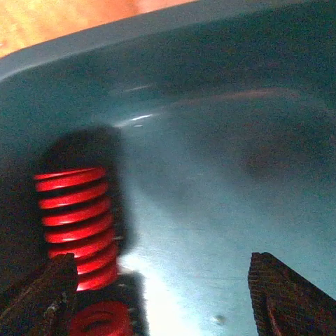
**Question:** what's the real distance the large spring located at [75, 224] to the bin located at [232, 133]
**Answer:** 8.0 centimeters

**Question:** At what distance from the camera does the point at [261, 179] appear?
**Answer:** 12.8 centimeters

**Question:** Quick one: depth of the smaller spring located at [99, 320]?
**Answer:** 13.1 centimeters

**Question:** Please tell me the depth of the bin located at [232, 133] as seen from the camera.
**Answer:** 12.7 centimeters

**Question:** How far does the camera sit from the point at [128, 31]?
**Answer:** 6.6 centimeters

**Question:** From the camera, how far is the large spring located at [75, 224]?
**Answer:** 11.1 centimeters

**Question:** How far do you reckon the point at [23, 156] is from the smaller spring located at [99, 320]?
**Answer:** 8.6 centimeters

